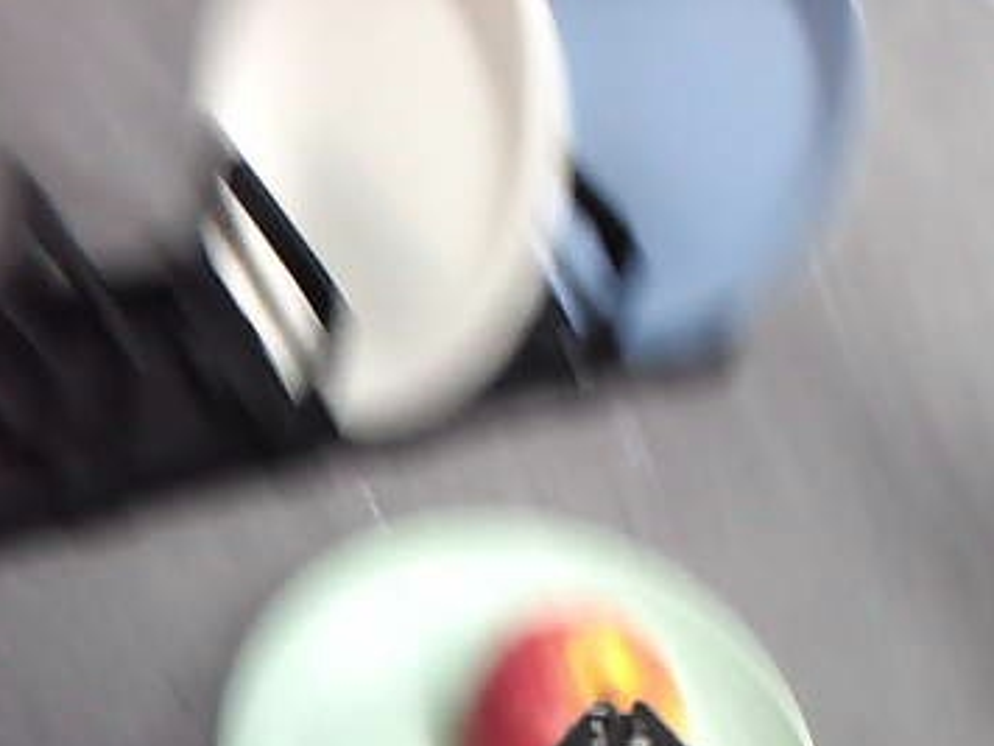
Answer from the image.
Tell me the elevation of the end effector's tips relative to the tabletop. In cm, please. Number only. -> 27.0
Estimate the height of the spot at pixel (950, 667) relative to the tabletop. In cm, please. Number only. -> 0.0
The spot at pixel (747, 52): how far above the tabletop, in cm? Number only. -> 12.9
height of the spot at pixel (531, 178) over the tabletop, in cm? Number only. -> 14.2
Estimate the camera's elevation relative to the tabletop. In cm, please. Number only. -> 38.2
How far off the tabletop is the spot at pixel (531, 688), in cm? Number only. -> 6.7
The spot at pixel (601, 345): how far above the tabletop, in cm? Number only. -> 2.3
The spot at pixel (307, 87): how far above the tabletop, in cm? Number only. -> 8.6
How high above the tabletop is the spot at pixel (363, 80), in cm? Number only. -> 10.3
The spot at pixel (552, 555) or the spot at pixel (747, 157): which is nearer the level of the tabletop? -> spot at pixel (552, 555)
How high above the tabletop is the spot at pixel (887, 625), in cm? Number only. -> 0.0
